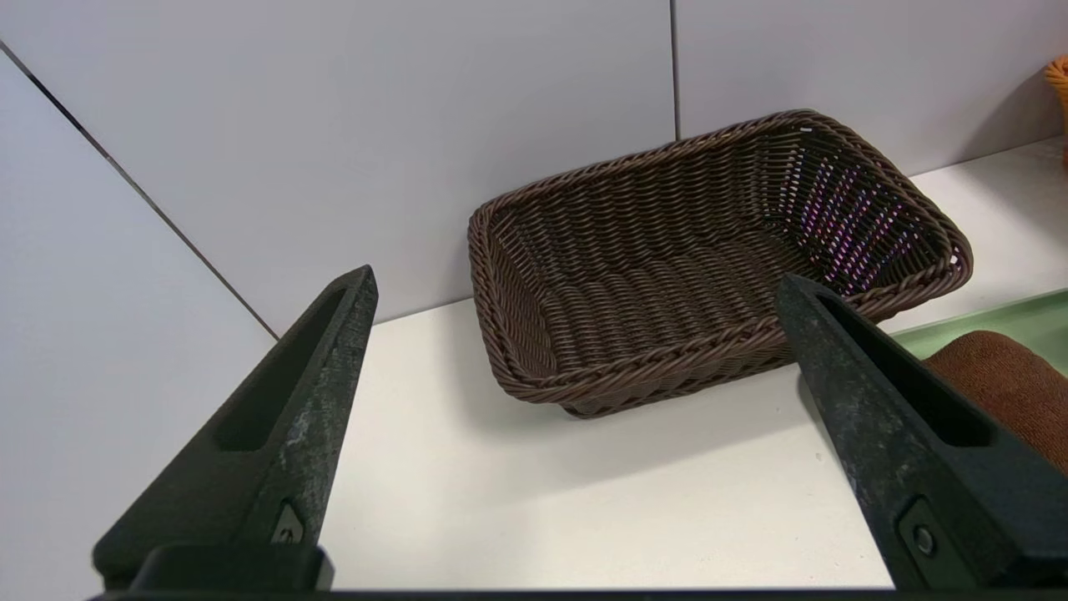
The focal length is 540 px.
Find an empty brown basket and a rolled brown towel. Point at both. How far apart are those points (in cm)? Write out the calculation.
Empty brown basket: pixel (667, 351), depth ≈ 31.0 cm
Rolled brown towel: pixel (1000, 383), depth ≈ 29.2 cm
Gap in the image plane ≈ 18.0 cm
Depth gap = 31.0 - 29.2 = 1.8 cm
Straight-line distance = √(gap in the image plane² + depth gap²) = √(18.0² + 1.8²) = 18.1 cm
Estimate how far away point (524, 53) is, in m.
0.37
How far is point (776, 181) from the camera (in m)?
0.45
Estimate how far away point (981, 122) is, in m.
0.47
